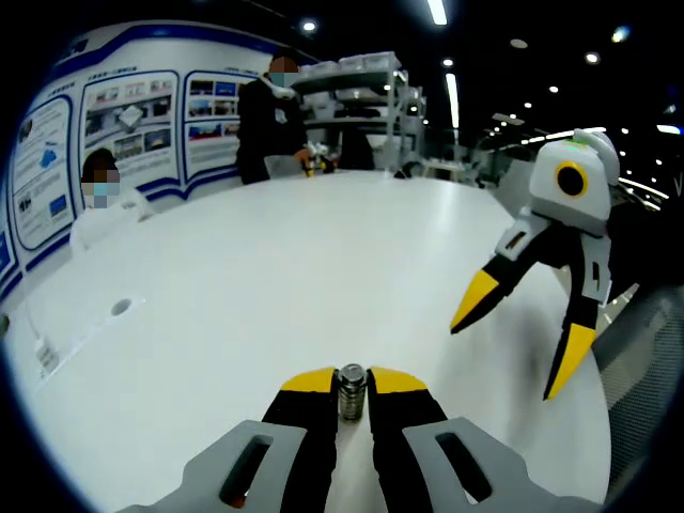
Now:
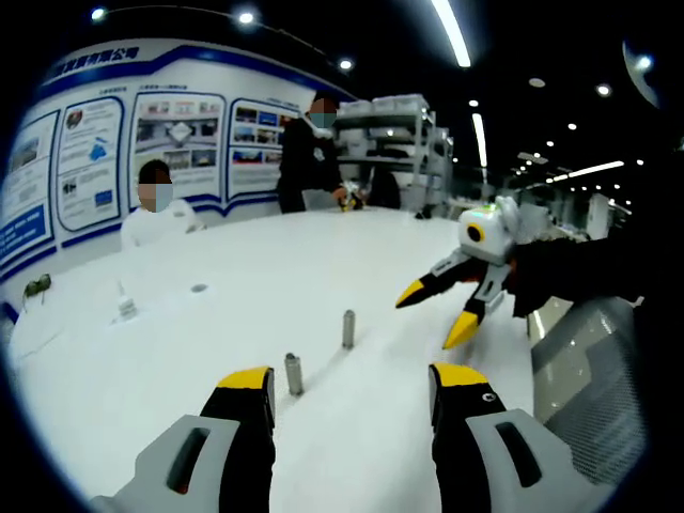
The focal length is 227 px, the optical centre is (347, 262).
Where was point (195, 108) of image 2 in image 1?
[145, 88]
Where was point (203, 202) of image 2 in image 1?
[160, 188]
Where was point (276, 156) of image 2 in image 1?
[236, 127]
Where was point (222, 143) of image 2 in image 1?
[177, 121]
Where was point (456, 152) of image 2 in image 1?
[428, 113]
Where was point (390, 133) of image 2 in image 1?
[357, 95]
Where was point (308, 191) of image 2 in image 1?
[271, 157]
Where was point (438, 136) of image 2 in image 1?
[411, 95]
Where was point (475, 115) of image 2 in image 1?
[448, 76]
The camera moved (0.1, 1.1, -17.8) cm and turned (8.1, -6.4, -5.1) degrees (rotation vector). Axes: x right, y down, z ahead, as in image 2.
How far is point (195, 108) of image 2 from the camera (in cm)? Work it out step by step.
In image 1: (145, 88)
Lens distortion: too large to triangulate
Estimated depth: about 133.1 cm
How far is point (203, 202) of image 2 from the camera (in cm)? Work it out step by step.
In image 1: (160, 188)
Lens distortion: too large to triangulate
Estimated depth: about 177.6 cm
